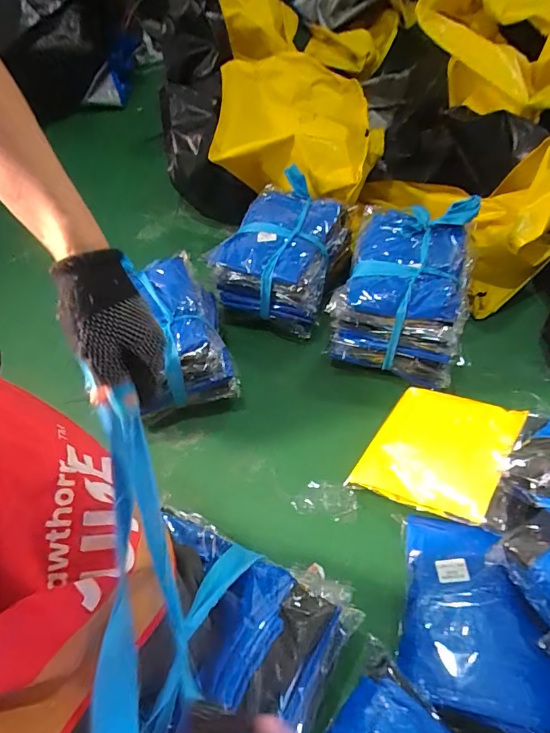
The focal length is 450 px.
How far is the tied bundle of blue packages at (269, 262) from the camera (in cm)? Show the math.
Edges: (293, 164), (230, 311)
Actual span ≈ 35.0 cm
Apparent span = √((293 − 230)² + (311 − 164)²) = 160 px
Distance = focal length × actual span / apparent span = 450 × 35.0 / 160 = 98.4 cm
